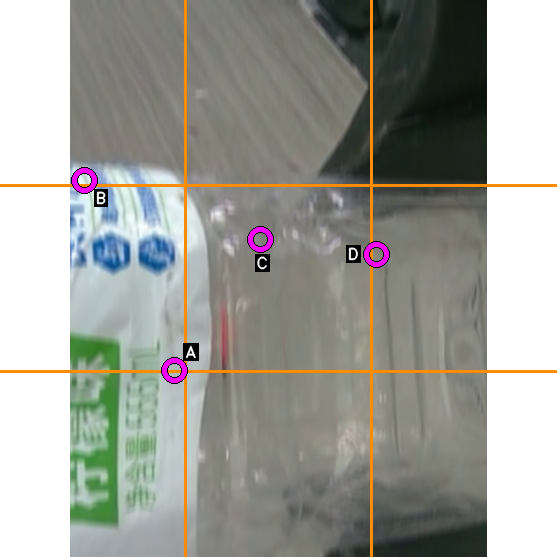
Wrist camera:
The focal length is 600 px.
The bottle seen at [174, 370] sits 7.4 cm from the camera.
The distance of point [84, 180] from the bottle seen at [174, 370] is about 3.0 cm.
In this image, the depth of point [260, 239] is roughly 8.5 cm.
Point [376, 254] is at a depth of 9.0 cm.
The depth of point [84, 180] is 8.4 cm.
